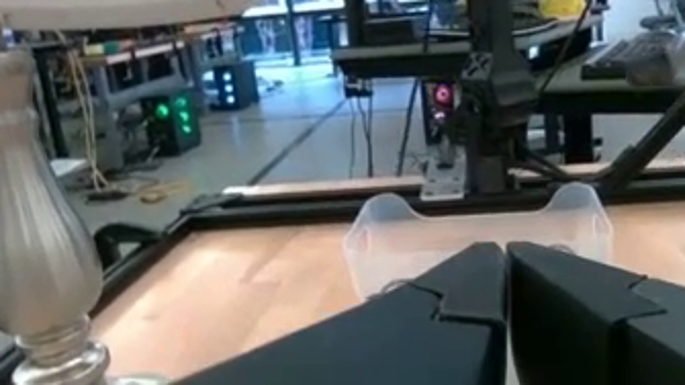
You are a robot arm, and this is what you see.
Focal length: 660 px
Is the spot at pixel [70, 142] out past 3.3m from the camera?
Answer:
Yes.
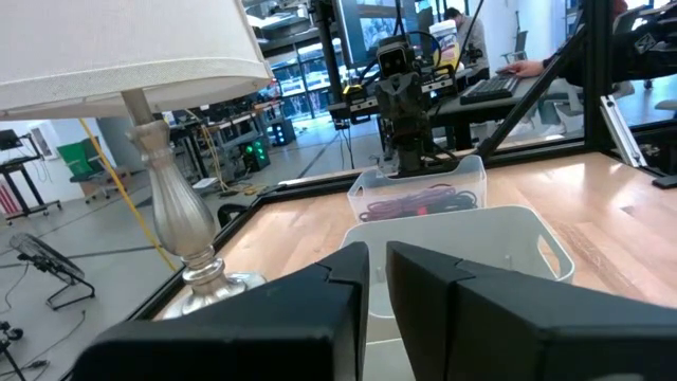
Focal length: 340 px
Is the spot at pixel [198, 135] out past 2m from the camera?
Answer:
Yes.
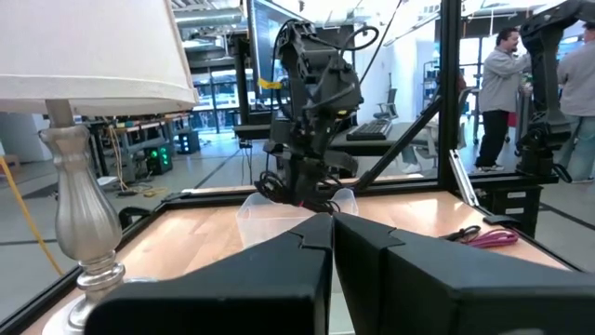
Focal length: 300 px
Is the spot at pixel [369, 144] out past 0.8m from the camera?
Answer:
Yes.
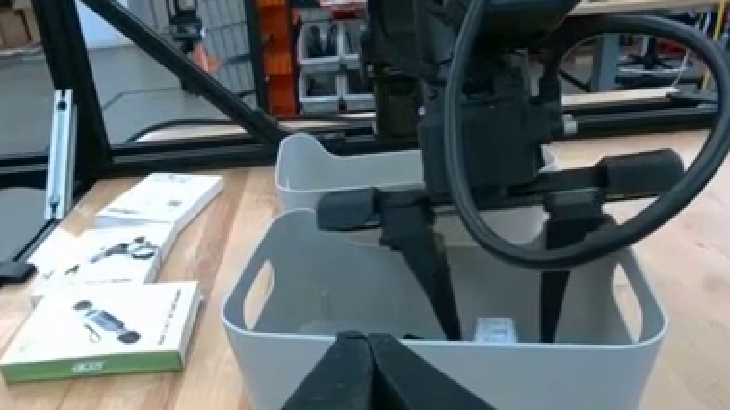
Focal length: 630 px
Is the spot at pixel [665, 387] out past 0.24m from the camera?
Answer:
Yes.
